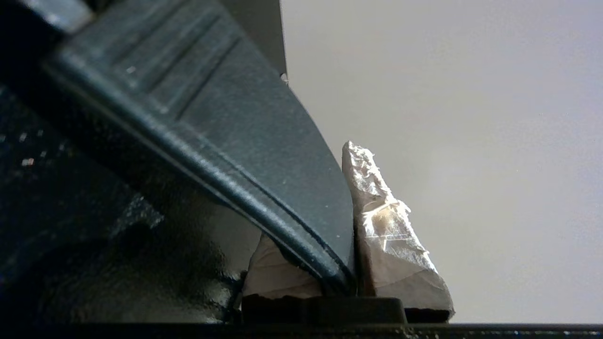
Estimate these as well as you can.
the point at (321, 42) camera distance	31 cm
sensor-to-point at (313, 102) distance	33 cm
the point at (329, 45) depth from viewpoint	31 cm
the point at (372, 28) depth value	29 cm
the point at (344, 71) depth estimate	31 cm
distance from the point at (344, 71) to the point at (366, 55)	3 cm
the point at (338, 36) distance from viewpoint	31 cm
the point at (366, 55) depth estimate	30 cm
